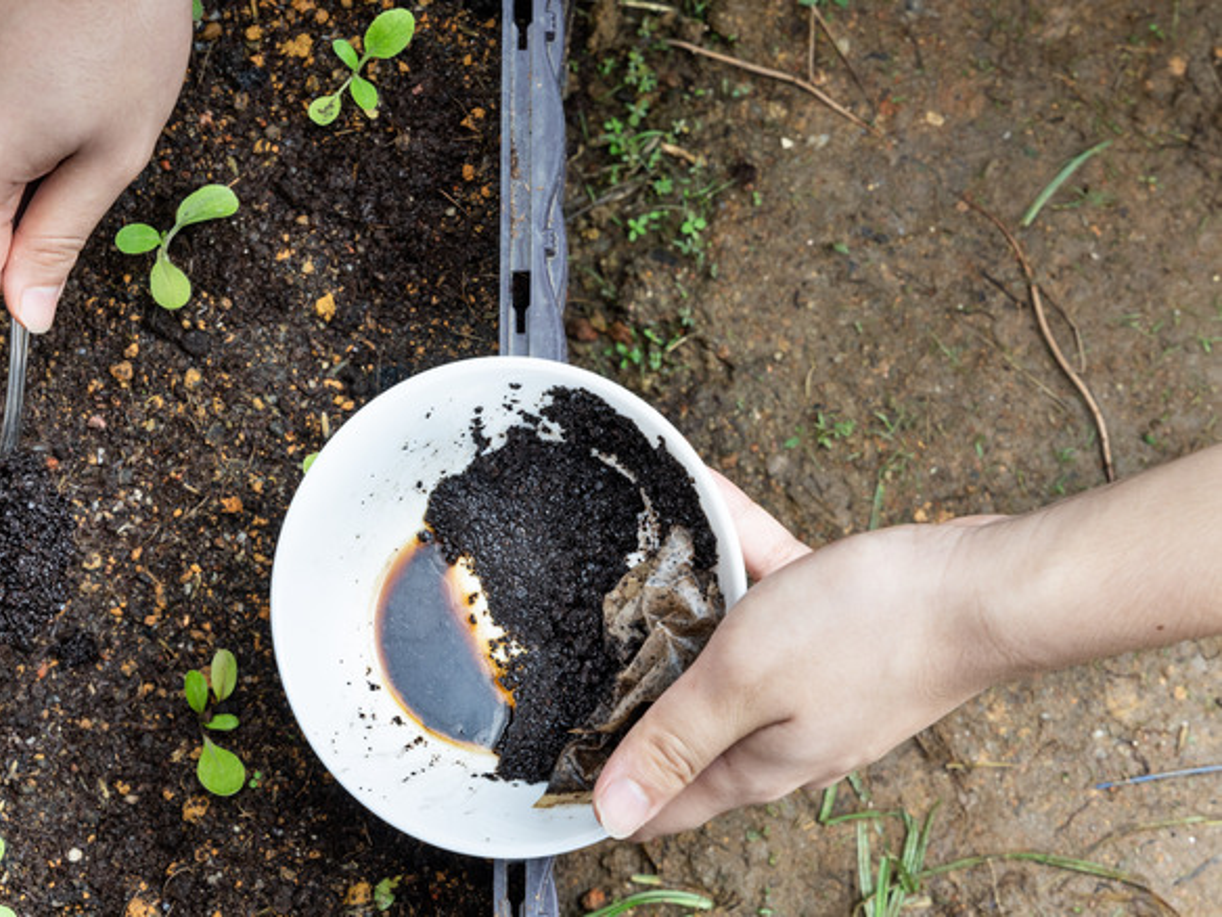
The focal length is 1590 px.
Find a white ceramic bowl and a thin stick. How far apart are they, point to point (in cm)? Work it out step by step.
White ceramic bowl: at (350, 583), depth ≈ 47.7 cm
Thin stick: at (1051, 340), depth ≈ 54.1 cm
Gap across the image ≈ 24.8 cm
Depth gap = 54.1 - 47.7 = 6.4 cm
Straight-line distance = √(gap across the image² + depth gap²) = √(24.8² + 6.4²) = 25.6 cm
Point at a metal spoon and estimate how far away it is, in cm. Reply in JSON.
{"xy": [5, 436], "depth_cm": 47.1}
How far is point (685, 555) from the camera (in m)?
0.449
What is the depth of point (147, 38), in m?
0.417
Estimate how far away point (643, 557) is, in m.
0.468
